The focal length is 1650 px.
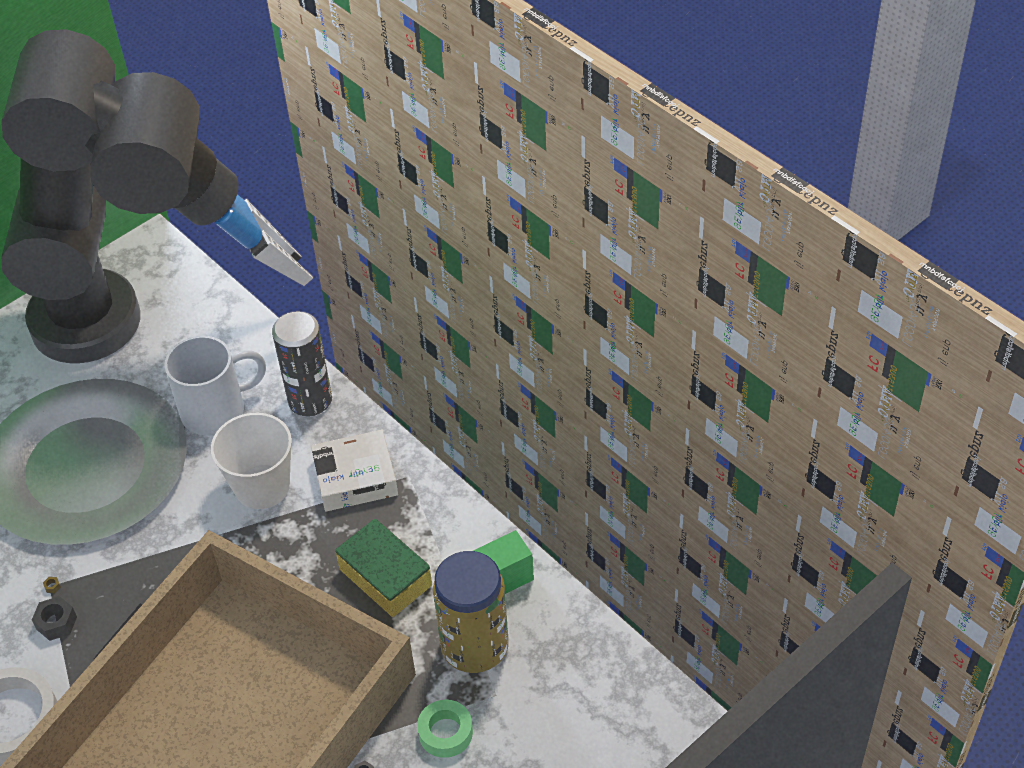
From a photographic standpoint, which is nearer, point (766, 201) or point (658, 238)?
point (766, 201)

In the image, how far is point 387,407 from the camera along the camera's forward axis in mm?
2610

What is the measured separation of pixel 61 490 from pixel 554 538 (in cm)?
77.3

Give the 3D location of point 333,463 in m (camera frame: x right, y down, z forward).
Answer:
(-0.202, 0.090, 1.862)

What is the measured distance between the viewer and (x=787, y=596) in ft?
6.39

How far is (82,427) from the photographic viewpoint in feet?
6.38

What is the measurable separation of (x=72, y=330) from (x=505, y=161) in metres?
0.57

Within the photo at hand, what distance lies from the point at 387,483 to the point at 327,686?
249 millimetres

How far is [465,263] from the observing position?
211.0 cm

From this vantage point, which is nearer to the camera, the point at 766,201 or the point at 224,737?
the point at 766,201

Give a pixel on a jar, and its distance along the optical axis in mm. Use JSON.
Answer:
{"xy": [471, 611], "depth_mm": 1624}

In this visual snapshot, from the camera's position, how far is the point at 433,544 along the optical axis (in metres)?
1.82

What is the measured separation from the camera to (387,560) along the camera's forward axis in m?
1.76

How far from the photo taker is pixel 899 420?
158.1 cm

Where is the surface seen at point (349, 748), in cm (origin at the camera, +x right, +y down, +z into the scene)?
(-16.2, 36.3, 163.8)

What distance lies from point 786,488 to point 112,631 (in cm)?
74.8

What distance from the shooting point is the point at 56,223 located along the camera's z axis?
73.53 inches

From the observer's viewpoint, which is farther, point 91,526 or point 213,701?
point 91,526
